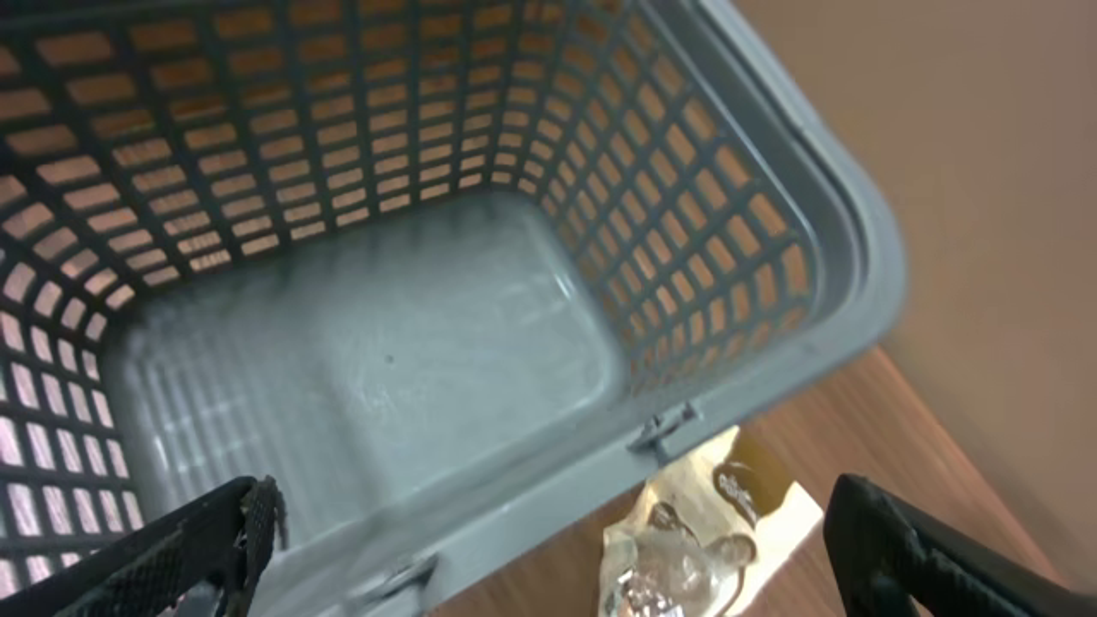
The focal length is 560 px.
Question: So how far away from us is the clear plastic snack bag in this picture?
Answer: 43.8 cm

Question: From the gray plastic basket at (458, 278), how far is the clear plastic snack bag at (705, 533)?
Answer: 28.8 cm

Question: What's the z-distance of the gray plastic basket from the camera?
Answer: 47.5 cm

